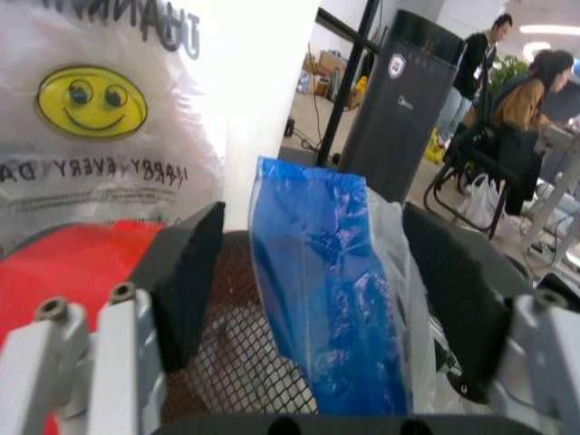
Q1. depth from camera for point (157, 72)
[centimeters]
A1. 35.4

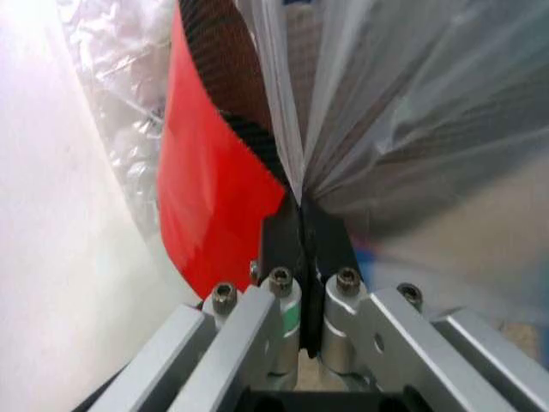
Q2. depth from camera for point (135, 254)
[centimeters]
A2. 41.4

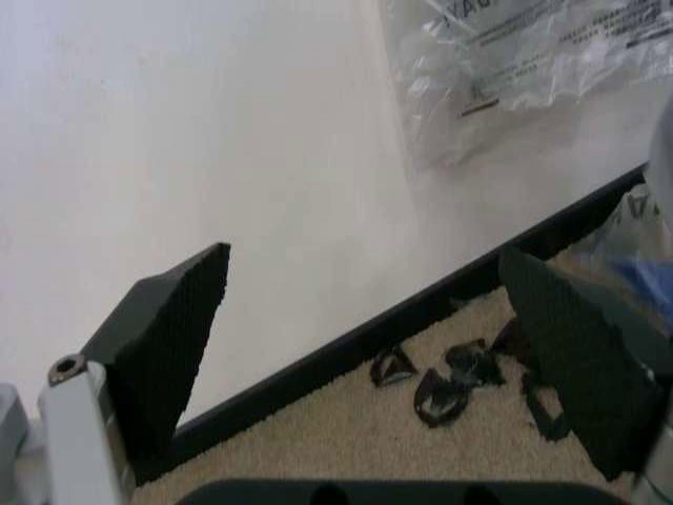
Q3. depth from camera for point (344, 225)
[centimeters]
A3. 44.3

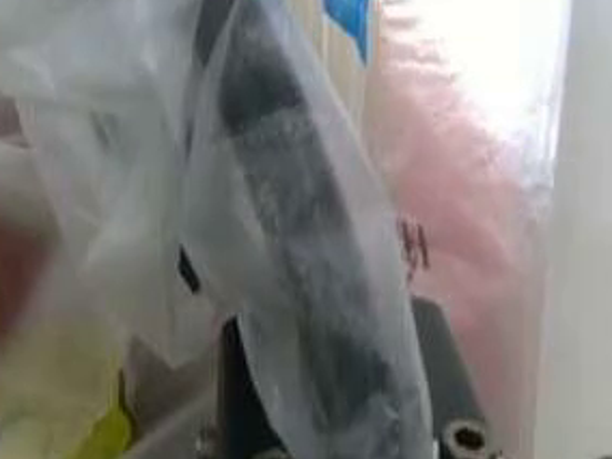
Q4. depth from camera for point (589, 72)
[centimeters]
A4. 37.1

